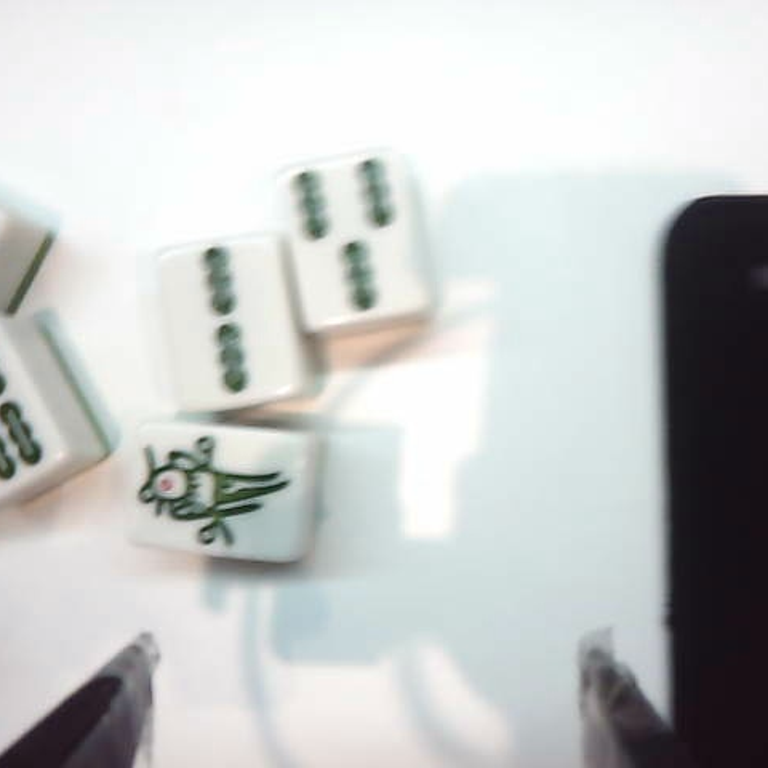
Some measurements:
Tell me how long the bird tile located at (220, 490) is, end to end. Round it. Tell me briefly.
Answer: It's about 2in long.
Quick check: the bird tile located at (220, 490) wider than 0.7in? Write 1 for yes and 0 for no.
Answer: 1
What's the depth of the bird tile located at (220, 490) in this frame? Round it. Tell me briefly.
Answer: Looks like 7in.
